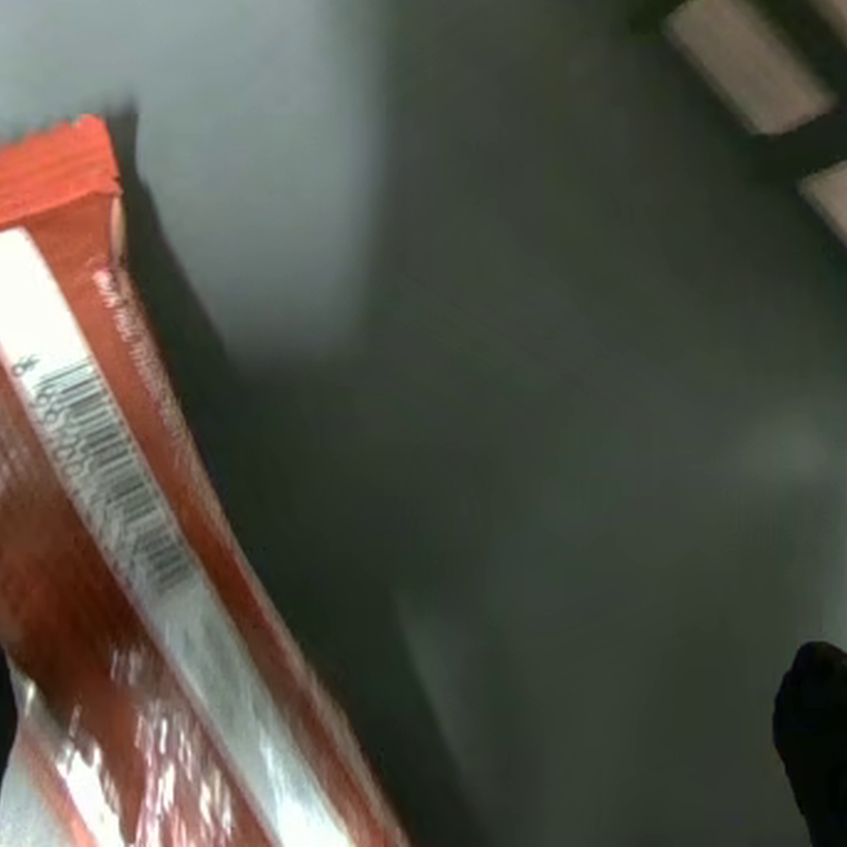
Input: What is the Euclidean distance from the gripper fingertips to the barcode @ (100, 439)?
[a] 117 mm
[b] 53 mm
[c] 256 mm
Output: [b]
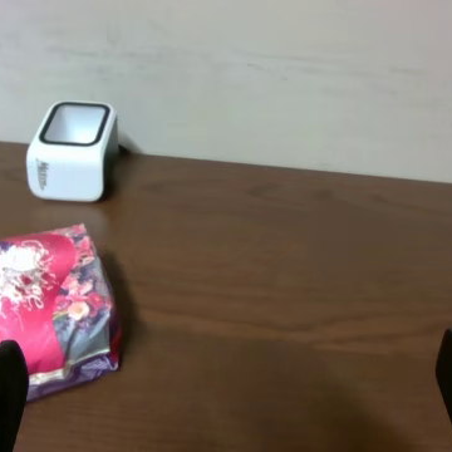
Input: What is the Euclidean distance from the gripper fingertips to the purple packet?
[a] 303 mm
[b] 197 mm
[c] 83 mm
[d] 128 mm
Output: [b]
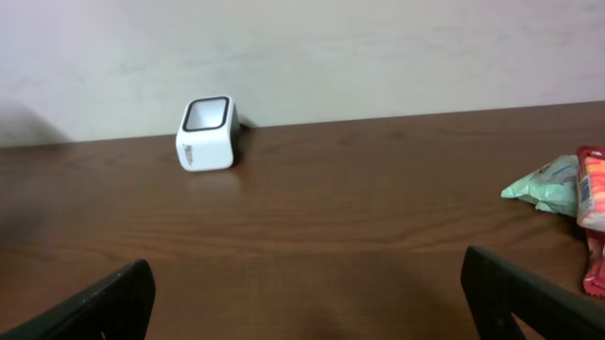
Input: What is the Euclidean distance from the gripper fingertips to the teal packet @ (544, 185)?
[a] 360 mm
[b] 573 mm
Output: [a]
